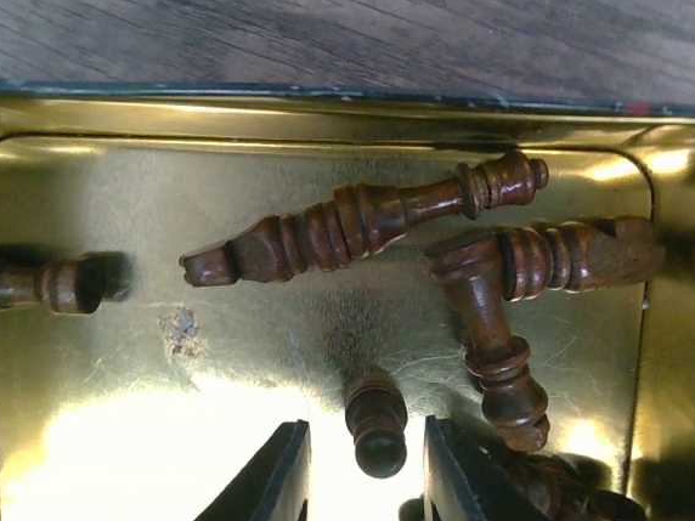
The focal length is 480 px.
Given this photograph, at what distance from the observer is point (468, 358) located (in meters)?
0.116

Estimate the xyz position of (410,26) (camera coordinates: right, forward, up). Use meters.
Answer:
(0.016, 0.119, 0.058)

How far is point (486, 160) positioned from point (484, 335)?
0.043m

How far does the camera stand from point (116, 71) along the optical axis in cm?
12.1

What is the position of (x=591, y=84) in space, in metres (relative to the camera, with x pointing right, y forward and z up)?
(0.062, 0.120, 0.045)

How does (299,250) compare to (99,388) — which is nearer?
(299,250)

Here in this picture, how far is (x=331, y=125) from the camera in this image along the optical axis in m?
0.103

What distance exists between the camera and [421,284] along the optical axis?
0.121 m

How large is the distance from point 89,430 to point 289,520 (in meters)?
0.081

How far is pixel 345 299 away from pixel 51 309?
69 millimetres

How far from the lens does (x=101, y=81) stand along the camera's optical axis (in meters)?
0.122

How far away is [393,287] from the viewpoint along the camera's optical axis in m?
0.122

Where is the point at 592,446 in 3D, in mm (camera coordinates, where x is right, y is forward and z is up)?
(67, 125, -51)

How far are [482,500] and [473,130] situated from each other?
0.075 metres

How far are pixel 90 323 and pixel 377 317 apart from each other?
0.243ft

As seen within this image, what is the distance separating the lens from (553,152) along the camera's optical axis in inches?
4.62

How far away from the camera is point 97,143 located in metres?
0.120

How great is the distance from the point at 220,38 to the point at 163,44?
14 mm

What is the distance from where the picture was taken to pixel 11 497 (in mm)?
128
